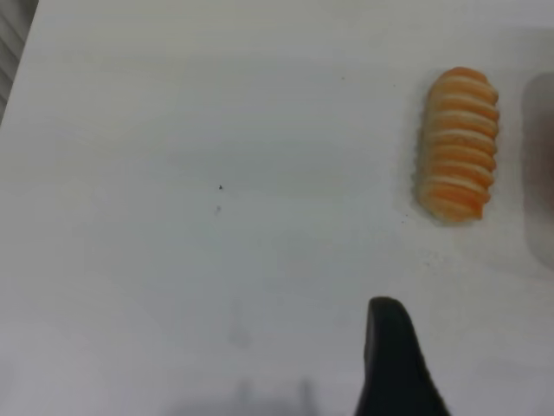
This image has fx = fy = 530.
Input: If I'm looking through this camera, how far away is the striped bread in inches? Digits only.
Output: 18.2
Input: Before I do anything, I need to know how wide the striped bread is. (Unit: inches) Digits only.
Output: 2.4
